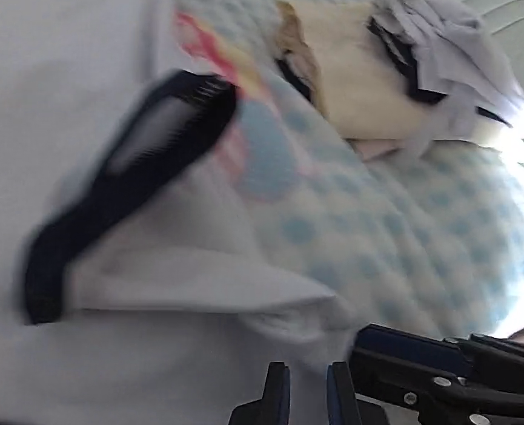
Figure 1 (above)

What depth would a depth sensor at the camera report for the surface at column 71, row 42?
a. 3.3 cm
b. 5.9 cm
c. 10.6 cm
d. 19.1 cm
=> d.
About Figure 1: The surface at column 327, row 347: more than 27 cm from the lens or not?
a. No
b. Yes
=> a.
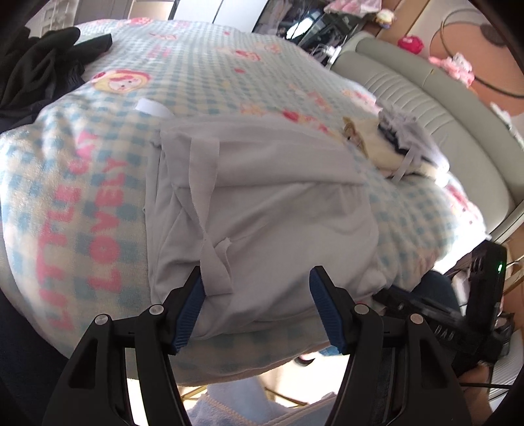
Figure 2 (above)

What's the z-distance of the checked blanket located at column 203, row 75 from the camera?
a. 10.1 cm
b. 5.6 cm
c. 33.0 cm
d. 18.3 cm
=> c.
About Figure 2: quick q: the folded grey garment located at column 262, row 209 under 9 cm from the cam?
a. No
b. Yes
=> a.
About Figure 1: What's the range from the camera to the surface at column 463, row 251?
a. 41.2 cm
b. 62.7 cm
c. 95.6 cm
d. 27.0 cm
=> d.
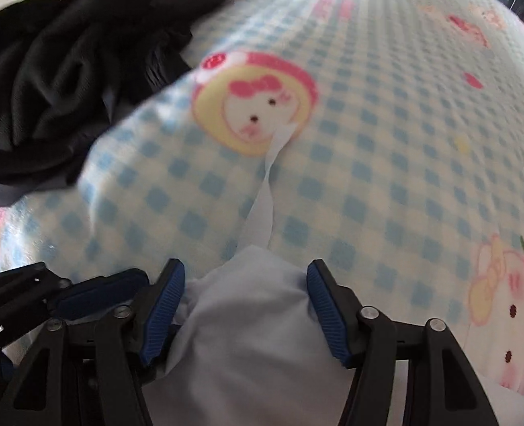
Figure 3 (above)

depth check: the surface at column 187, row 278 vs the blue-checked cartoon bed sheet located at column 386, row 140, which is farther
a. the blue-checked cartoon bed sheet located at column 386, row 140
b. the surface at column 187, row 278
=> a.
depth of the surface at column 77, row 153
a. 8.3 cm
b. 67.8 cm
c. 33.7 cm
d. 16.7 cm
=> d.
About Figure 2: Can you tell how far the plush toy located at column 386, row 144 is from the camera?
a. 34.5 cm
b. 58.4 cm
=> a.
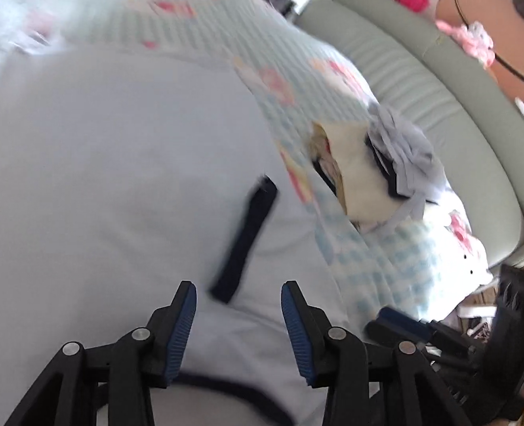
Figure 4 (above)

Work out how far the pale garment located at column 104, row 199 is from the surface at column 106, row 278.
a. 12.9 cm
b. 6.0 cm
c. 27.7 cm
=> b.
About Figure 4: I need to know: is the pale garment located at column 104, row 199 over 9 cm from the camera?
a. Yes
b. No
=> a.
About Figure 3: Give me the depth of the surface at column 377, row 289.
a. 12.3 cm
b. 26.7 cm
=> a.
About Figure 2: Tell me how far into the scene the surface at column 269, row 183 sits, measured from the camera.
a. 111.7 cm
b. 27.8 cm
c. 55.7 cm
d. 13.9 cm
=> d.
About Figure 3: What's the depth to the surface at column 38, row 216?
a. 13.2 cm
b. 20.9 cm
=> a.
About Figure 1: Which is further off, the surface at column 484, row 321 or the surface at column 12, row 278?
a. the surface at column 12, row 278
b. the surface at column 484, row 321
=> b.
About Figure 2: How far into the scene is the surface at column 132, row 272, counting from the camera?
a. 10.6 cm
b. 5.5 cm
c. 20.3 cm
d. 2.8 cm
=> a.
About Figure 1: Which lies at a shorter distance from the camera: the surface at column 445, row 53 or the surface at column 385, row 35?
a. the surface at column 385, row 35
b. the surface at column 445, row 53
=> b.
